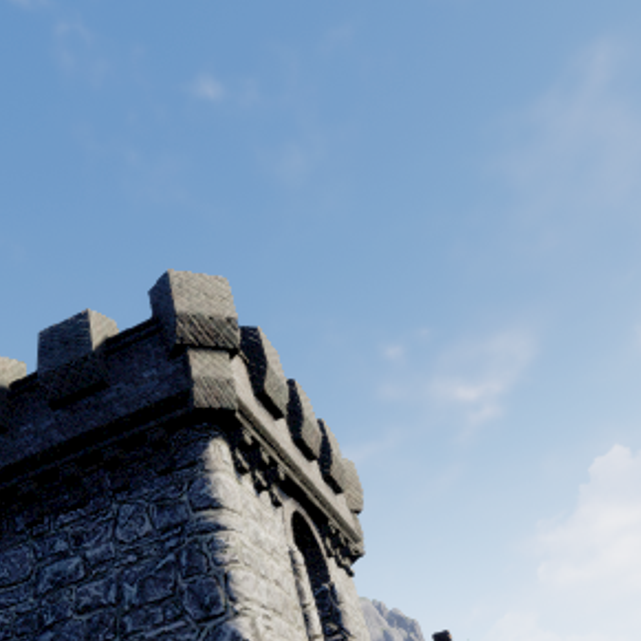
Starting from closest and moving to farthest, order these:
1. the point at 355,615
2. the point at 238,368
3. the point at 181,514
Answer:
the point at 181,514 < the point at 238,368 < the point at 355,615

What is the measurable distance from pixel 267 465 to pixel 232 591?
427cm

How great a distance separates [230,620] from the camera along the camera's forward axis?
1088 centimetres

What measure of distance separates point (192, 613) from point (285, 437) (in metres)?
6.13

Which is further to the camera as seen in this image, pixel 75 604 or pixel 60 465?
pixel 60 465

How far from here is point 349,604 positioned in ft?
60.0

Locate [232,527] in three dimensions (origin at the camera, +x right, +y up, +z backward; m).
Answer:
(-1.60, -3.81, -12.02)

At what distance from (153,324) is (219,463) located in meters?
3.46

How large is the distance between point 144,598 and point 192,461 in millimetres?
2615

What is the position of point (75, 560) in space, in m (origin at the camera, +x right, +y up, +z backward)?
(-4.63, -4.66, -12.32)

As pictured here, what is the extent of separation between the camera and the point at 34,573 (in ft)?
40.7

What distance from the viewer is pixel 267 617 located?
1154cm

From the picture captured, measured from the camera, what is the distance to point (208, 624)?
10.9m

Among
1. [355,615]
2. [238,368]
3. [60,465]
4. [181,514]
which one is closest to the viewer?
[181,514]

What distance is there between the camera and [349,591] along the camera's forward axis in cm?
1901

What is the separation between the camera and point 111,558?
12.1 meters

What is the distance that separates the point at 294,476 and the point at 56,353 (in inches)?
240

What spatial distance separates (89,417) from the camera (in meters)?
13.5

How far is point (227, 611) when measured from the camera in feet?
36.0

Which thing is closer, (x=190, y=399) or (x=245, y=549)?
(x=245, y=549)

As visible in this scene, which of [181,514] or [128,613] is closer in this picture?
[128,613]

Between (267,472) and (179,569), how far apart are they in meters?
4.03

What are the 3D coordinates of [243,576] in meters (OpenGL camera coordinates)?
(-1.35, -4.48, -11.47)
